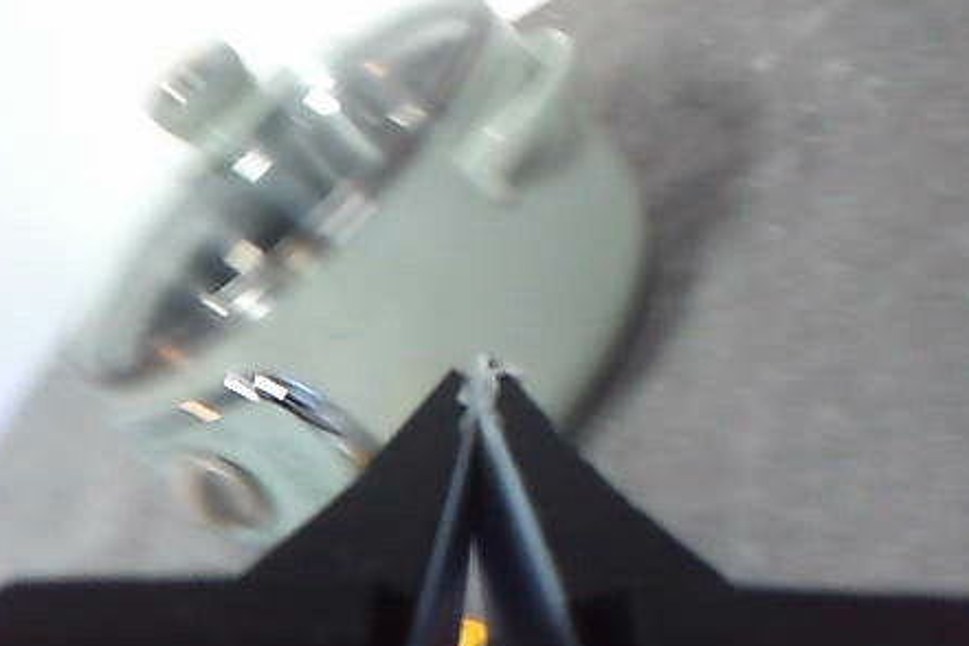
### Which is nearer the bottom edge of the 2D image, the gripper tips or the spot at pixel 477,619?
the spot at pixel 477,619

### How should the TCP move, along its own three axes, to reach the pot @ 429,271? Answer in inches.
left: 0.8, down: 3.1, forward: 8.5

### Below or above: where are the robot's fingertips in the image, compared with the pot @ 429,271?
below

